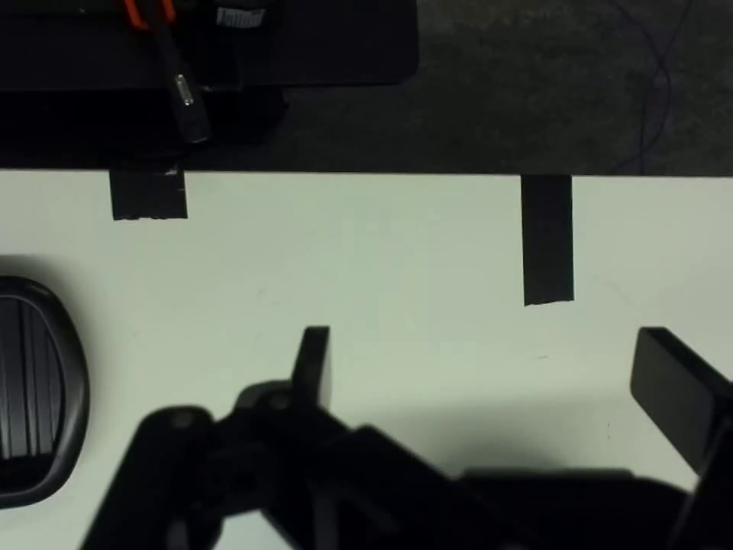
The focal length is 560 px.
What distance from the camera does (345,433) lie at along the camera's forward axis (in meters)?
0.10

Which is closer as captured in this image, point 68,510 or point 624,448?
point 68,510

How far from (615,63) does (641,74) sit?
0.243 feet

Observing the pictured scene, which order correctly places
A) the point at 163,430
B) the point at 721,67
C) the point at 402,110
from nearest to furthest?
the point at 163,430 < the point at 402,110 < the point at 721,67

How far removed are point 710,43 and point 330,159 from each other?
94.6 cm

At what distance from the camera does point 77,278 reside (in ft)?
1.28

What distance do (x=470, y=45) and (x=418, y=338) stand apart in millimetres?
887

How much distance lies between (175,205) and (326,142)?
728 mm

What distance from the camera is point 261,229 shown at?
1.380 feet

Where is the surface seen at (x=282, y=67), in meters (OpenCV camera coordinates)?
(-0.060, -0.149, 0.405)

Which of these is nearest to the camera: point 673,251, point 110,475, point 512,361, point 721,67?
point 110,475

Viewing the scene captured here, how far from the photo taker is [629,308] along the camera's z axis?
518 millimetres

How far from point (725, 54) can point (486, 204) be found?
3.995 ft

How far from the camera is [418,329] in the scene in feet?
1.52

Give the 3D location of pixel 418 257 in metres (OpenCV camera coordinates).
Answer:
(0.043, -0.015, 0.456)

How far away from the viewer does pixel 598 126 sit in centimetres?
125.0

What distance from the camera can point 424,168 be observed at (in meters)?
1.16

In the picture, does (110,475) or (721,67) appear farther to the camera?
(721,67)

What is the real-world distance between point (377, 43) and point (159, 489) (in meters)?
0.39

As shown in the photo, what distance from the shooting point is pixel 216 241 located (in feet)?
1.35

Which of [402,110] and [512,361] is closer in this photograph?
[512,361]

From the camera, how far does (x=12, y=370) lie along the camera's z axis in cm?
37.8

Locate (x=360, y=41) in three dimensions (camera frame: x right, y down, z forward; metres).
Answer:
(-0.004, -0.173, 0.417)
